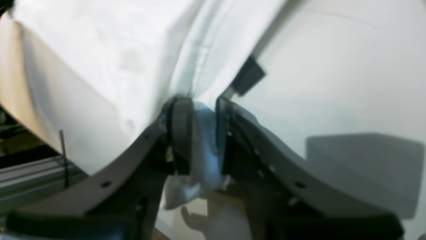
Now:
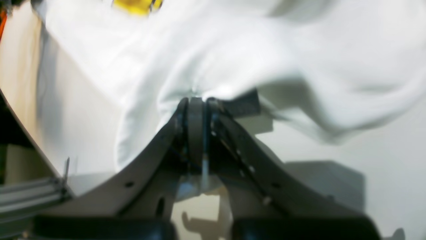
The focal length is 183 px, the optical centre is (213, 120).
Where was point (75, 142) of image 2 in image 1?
[61, 109]
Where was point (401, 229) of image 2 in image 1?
out of view
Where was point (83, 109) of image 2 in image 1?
[58, 71]
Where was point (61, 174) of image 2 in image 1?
[59, 150]
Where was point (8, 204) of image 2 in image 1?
[9, 182]
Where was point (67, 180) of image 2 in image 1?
[66, 154]
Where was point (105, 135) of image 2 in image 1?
[80, 84]
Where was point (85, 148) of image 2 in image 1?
[70, 109]
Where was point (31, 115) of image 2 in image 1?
[25, 108]
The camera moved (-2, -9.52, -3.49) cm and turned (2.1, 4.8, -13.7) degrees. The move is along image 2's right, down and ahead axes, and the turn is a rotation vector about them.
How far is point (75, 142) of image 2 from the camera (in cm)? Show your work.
Same point in image 1: (61, 109)
Lens distortion: small
Without the rotation = (61, 109) rotated by (-2.1, -4.8, 13.7) degrees = (41, 75)
Shift in y = 75 − 142 = -67 px
Pixels from centre = 75 − 120 = -45 px
Depth = (focal length × move down − pixels from centre × move ahead) ÷ shift = (183 × (-9.52) − (-45) × (-3.49)) ÷ (-67) = (-1742.16 − 157.05) ÷ (-67) = -1899.21 ÷ (-67) = 28.3 cm
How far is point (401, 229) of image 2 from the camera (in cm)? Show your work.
Same point in image 1: out of view, so can't triangulate
Estimated depth ≈ 9.7 cm
